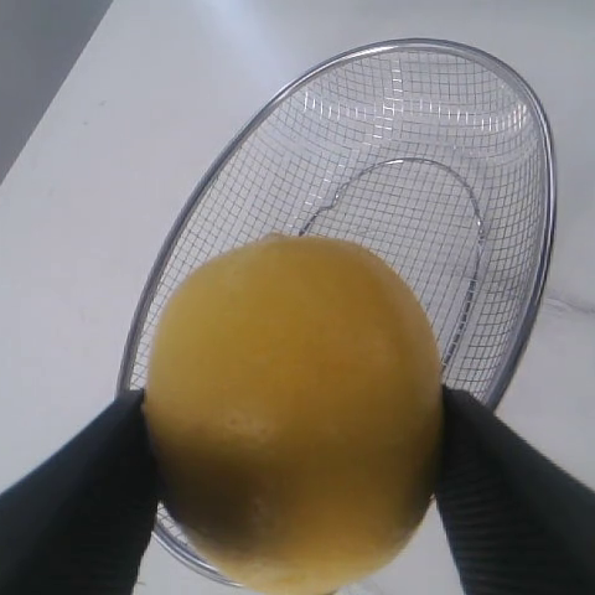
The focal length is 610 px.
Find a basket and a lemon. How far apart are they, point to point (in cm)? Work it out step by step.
Basket: pixel (543, 267), depth ≈ 27.8 cm
Lemon: pixel (295, 409), depth ≈ 9.5 cm
Offset across the image ≈ 11.7 cm
Depth offset = 27.8 - 9.5 = 18.3 cm
Distance = √(offset across the image² + depth offset²) = √(11.7² + 18.3²) = 21.7 cm
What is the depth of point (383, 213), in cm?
39.7
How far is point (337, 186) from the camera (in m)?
0.42
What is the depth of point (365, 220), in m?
0.40
